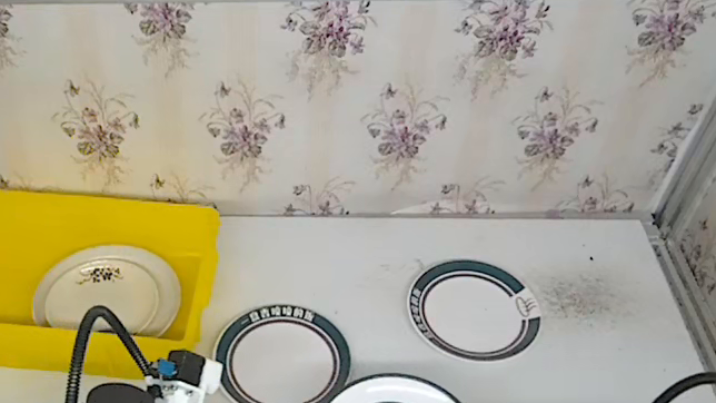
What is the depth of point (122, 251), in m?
1.146
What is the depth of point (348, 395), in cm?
85.9
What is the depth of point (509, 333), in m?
1.096
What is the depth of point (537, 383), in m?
1.054
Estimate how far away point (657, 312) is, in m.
1.143
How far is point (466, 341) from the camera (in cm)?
108.7
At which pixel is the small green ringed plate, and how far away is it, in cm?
(473, 310), 113.2 cm
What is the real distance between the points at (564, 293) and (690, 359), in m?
0.183
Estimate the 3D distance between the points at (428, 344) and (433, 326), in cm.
4.1
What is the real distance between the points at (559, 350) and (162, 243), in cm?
56.6
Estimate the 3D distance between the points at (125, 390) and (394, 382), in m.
0.323
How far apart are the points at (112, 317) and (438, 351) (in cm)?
50.5
